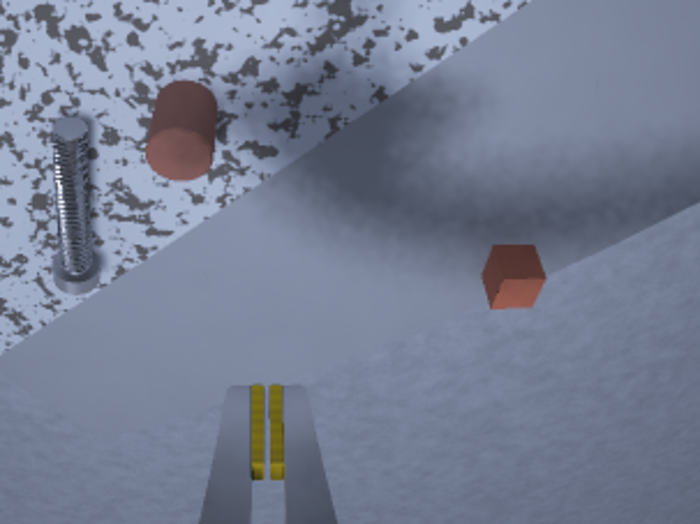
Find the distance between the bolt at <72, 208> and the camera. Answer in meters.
Roughly 0.374 m
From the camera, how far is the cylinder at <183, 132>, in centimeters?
Roughly 31.9 cm
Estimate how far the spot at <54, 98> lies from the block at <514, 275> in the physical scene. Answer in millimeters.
Roughly 298 mm
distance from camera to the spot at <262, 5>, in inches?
Roughly 12.6 in
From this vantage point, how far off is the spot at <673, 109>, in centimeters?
Roughly 39.7 cm
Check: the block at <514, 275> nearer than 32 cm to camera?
No
